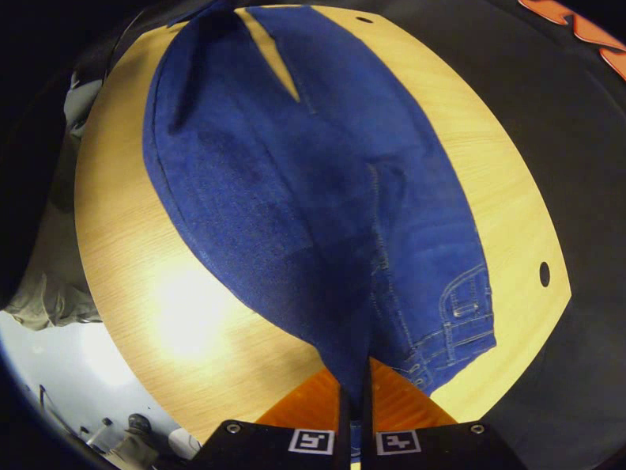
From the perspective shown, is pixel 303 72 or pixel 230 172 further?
pixel 303 72

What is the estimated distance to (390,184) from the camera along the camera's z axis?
24.3 centimetres

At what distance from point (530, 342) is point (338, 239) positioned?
414 millimetres

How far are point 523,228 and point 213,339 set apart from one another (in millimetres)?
504

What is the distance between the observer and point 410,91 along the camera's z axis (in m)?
0.340

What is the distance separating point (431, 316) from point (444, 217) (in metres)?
0.128

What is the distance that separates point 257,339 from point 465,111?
554 millimetres

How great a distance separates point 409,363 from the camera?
7.74 inches

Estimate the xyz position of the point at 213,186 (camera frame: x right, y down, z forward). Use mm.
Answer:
(-78, -44, 184)

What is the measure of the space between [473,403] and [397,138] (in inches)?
16.03

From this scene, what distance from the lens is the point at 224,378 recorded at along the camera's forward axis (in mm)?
165

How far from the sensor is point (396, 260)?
8.73 inches

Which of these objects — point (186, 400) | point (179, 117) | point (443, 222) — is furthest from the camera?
point (443, 222)

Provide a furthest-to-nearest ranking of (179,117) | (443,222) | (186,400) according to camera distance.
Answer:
(443,222)
(179,117)
(186,400)

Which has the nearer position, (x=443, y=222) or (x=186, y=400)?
(x=186, y=400)

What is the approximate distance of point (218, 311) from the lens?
17.8 centimetres

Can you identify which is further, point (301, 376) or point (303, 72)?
point (303, 72)

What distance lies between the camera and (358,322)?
19.3 cm

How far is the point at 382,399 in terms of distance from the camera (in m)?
0.077

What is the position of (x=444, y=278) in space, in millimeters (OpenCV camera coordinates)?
(139, 51, 238)

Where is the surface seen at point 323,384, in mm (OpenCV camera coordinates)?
(2, 74, 93)

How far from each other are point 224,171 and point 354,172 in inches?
4.63

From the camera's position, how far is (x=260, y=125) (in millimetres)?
214
